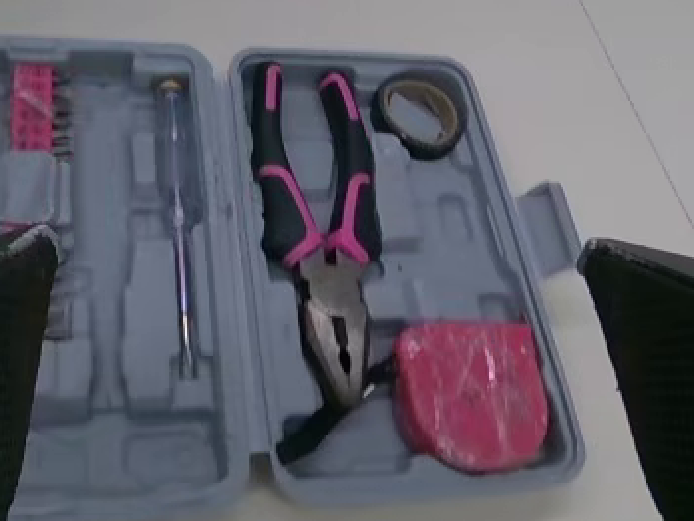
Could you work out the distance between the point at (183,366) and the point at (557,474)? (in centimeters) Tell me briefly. Somewhere around 14.0 cm.
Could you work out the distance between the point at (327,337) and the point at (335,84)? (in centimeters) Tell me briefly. Somewhere around 11.9 cm.
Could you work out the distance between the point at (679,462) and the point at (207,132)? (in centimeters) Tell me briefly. Somewhere around 25.8 cm.
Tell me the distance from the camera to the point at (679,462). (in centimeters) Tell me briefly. Somewhere near 8.7 cm.
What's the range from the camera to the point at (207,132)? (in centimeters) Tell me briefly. Looks like 31.6 cm.
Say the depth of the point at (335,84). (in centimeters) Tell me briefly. Maybe 34.8 cm.
